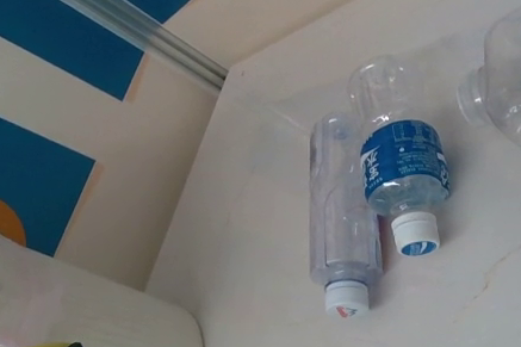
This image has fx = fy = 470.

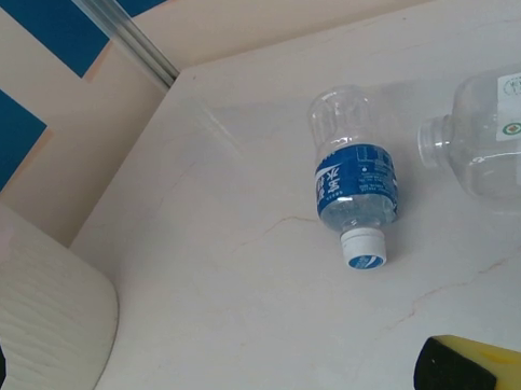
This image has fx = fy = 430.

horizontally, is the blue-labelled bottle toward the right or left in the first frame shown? Right.
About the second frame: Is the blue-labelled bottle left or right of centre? Right.
